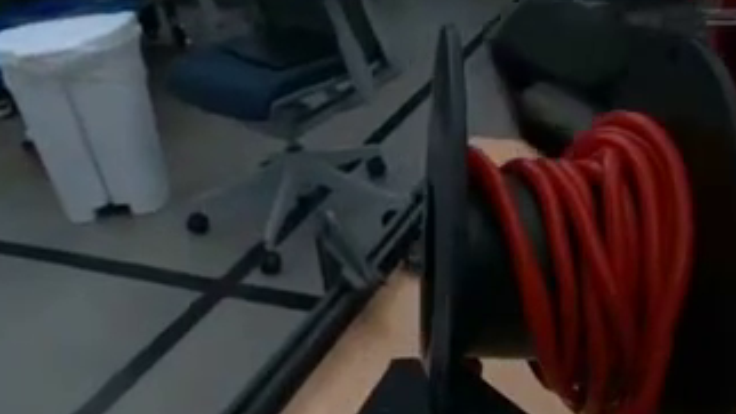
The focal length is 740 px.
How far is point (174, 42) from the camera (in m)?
3.738
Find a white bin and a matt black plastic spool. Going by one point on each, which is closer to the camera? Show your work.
White bin: at (69, 60), depth ≈ 214.8 cm
Matt black plastic spool: at (675, 85), depth ≈ 12.6 cm
Depths: 12.6 < 214.8
Closer: matt black plastic spool
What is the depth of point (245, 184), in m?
2.399
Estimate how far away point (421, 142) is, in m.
2.686
